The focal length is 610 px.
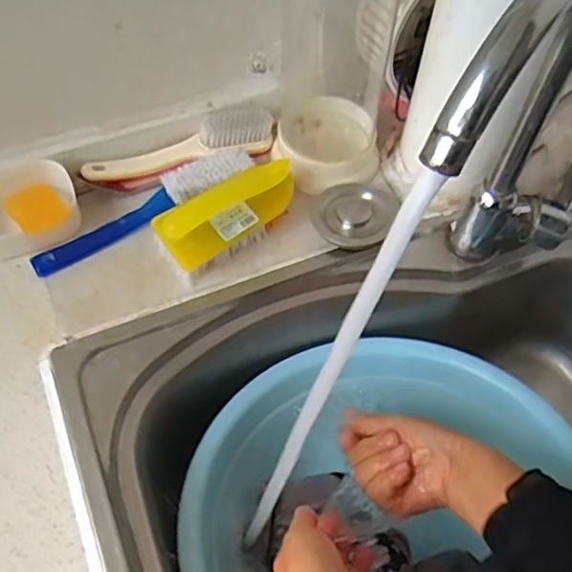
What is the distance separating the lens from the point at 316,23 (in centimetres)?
50.9

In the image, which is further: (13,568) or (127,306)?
(127,306)

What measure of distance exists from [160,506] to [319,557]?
0.160 meters

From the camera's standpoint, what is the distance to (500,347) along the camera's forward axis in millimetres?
717

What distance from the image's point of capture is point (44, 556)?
1.433 ft

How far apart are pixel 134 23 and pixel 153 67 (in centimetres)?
4.3

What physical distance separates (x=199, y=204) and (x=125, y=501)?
0.256m

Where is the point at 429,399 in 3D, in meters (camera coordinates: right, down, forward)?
(0.146, 0.115, 0.616)

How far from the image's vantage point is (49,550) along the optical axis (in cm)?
43.9

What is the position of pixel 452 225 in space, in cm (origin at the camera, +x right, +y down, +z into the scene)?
(16.0, -5.8, 58.1)

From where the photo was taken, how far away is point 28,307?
21.56 inches

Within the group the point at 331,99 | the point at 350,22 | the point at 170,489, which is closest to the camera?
the point at 170,489

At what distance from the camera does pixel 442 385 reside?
23.89 inches

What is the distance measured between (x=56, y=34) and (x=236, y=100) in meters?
0.181

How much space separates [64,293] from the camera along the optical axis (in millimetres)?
556

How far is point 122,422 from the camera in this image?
19.34 inches

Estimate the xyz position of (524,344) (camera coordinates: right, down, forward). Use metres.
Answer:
(0.276, 0.068, 0.703)

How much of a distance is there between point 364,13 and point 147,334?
36.1 cm

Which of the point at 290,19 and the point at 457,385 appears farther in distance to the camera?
the point at 457,385

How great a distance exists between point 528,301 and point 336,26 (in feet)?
1.187

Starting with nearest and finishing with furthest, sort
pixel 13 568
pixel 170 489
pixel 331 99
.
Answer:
pixel 13 568 < pixel 170 489 < pixel 331 99

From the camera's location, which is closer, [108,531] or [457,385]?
[108,531]

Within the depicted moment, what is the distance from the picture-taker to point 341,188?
61.3cm
